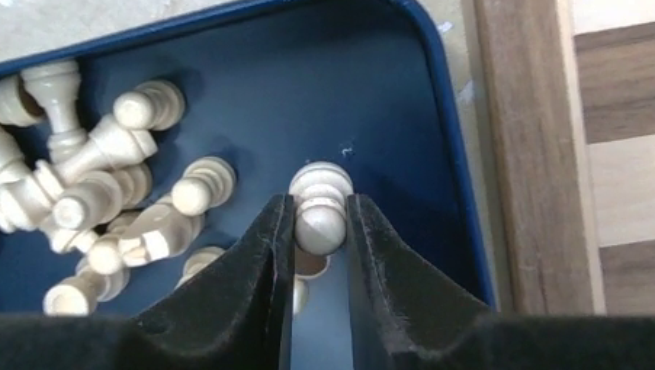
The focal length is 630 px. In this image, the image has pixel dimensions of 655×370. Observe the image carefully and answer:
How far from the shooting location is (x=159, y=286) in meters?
0.21

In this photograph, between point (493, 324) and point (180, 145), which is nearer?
point (493, 324)

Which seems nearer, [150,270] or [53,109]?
[53,109]

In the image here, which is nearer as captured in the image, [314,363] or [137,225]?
[137,225]

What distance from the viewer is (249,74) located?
19.5 centimetres

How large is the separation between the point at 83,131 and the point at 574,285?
0.15 metres

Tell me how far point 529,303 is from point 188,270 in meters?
0.10

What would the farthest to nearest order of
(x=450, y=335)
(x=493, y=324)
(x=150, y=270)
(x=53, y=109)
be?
1. (x=150, y=270)
2. (x=53, y=109)
3. (x=450, y=335)
4. (x=493, y=324)

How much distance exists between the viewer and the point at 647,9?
162 mm

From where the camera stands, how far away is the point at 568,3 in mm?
163

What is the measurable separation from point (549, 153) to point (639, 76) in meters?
0.03

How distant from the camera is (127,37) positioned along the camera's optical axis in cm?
13.9

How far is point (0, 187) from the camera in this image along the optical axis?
0.574ft

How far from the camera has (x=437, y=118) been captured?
19.3cm

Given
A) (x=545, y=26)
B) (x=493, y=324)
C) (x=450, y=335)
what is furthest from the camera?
(x=545, y=26)

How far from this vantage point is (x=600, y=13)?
0.534 feet

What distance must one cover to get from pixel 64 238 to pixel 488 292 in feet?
0.40

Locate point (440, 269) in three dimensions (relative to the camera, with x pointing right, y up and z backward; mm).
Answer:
(36, -27, -203)

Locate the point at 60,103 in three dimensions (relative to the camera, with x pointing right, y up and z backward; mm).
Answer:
(-80, 24, -187)

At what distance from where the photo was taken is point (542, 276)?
17.8 cm

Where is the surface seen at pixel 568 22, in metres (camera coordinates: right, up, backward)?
(0.064, 0.043, -0.164)

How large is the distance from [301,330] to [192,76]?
0.09 metres

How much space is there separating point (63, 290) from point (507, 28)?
0.14 m
